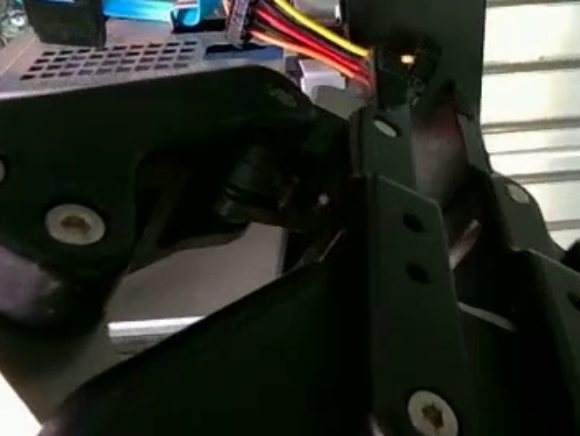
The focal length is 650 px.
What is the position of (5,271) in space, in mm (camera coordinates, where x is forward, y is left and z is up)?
(69, 28, -5)

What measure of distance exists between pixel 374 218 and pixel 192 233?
0.032 meters

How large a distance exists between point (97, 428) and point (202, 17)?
0.647ft

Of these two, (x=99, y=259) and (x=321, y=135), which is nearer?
(x=99, y=259)

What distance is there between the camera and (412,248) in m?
0.089

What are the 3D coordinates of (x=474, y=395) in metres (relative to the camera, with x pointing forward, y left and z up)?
(0.071, -0.020, -0.019)

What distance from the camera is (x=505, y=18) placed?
1.103 feet

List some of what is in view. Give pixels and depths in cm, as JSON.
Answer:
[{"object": "disk", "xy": [118, 59], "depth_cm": 23.2}]

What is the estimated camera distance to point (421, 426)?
6.5cm

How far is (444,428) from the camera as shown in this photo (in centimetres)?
6.7

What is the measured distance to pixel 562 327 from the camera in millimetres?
87

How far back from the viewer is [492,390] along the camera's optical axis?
3.28 inches

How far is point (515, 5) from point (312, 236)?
10.74 inches

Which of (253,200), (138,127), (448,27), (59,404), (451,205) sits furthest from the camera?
(448,27)

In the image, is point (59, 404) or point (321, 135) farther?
point (321, 135)

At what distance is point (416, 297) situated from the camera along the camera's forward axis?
81 millimetres

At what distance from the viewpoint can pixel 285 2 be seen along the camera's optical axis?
158 millimetres

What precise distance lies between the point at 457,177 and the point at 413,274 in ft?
0.171
